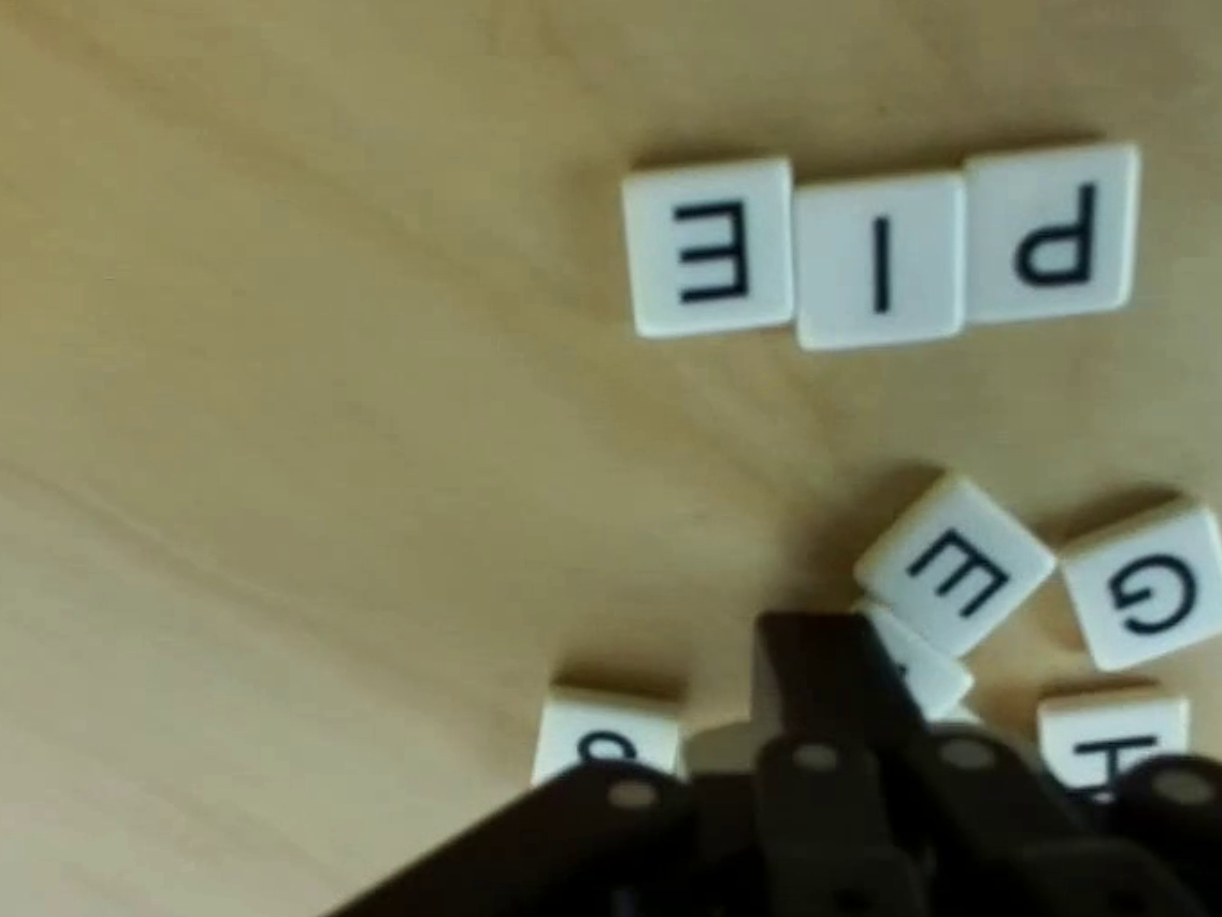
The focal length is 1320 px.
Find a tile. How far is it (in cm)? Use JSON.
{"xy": [876, 227], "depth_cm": 14.7}
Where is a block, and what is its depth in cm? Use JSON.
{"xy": [708, 213], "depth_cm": 14.7}
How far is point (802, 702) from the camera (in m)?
0.142
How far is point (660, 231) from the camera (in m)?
0.148
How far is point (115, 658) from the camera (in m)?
0.179
